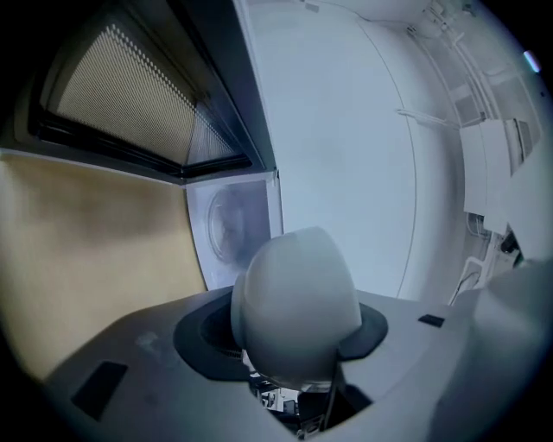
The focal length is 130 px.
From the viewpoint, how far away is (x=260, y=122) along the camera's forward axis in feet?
0.326

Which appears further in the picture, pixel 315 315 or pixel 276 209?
pixel 276 209

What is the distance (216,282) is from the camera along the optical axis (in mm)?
325

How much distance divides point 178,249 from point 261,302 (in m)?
0.289

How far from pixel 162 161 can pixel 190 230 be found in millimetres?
201

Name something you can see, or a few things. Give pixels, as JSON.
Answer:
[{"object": "round turntable", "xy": [232, 229]}]

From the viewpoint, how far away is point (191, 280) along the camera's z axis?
282mm

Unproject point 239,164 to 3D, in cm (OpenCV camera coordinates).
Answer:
(-6.5, -9.4, 20.6)

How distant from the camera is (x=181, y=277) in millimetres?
250

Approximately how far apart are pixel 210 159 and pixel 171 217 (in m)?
0.167

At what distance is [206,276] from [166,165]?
11.47 inches

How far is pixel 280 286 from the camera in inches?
2.90

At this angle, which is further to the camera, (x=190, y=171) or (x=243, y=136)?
(x=190, y=171)

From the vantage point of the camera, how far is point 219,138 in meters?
0.133

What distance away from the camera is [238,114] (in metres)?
0.086

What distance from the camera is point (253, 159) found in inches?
7.08

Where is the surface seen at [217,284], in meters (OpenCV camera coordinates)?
(-0.171, 0.181, 0.325)

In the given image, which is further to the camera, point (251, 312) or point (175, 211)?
point (175, 211)
